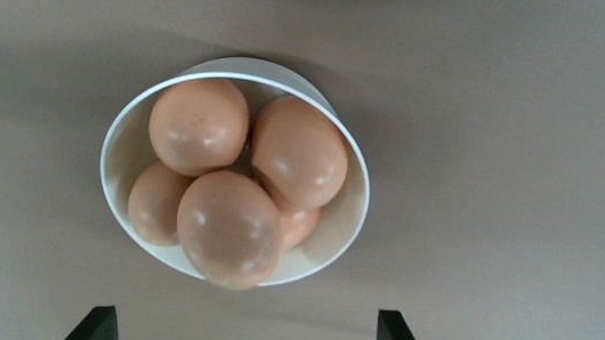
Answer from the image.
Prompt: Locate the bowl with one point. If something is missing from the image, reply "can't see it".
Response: x=352, y=225

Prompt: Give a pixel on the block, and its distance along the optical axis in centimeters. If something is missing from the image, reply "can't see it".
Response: can't see it

